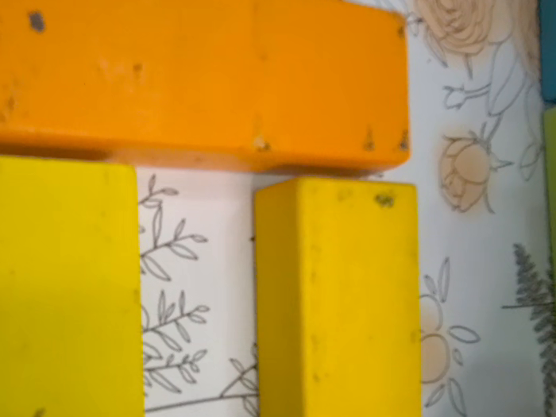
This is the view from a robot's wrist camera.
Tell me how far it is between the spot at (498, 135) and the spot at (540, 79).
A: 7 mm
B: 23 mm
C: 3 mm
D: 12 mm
B: 23 mm
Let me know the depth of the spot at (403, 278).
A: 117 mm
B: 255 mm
A: 117 mm
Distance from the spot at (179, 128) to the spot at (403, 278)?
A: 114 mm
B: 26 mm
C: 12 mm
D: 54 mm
D: 54 mm
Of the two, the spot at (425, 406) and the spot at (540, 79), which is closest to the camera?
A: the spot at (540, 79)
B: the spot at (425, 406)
B: the spot at (425, 406)
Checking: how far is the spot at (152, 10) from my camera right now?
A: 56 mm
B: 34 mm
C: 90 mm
C: 90 mm
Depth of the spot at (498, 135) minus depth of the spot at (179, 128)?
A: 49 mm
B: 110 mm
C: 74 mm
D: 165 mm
C: 74 mm
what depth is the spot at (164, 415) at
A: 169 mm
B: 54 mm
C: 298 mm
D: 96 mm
D: 96 mm
